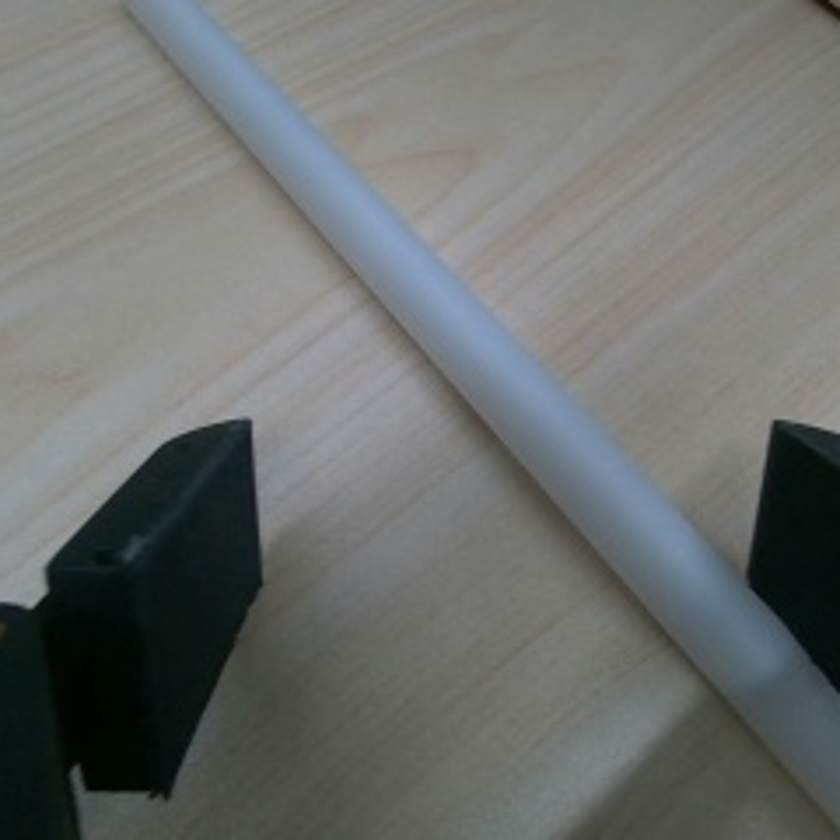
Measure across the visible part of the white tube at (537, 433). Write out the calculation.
Real span ~ 1.2 cm
Opposite edges: (515, 454), (572, 402)
Span in pixels = sqrt((572 - 515)**2 + (454 - 402)**2) = 77 px
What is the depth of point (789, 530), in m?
0.085
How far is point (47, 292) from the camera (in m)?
0.131
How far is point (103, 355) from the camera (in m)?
0.125
